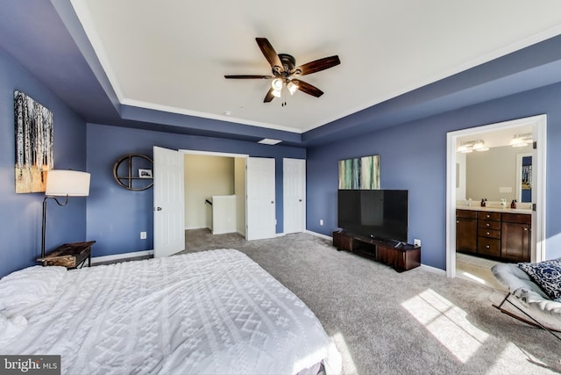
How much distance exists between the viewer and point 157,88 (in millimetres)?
2891

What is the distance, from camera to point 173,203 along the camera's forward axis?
13.2 ft

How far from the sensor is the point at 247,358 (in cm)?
91

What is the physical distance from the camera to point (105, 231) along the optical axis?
367cm

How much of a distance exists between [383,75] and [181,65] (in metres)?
2.34

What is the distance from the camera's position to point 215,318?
1.15 m

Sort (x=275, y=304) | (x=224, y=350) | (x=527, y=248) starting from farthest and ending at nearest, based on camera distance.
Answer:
(x=527, y=248)
(x=275, y=304)
(x=224, y=350)

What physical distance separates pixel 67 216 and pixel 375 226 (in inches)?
180

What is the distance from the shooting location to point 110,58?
222 centimetres

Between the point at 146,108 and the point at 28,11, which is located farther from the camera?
the point at 146,108

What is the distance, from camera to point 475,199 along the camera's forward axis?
14.9 feet

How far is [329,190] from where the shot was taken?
16.8 ft

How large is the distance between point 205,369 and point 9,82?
261 cm

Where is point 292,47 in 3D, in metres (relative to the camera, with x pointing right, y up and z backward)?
(0.11, 1.34, -2.05)

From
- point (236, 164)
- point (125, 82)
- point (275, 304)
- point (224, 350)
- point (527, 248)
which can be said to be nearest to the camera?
point (224, 350)

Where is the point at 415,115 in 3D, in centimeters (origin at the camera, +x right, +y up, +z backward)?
(201, 106, -317)

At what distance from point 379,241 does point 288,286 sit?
1.88m

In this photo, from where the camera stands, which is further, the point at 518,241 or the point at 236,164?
the point at 236,164

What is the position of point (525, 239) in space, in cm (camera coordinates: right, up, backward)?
(375, -79, -328)

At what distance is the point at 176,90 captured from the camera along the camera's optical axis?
116 inches

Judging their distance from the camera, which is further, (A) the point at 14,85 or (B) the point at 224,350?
(A) the point at 14,85

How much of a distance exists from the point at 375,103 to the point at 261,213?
3.30m

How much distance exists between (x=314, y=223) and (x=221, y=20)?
4667 mm
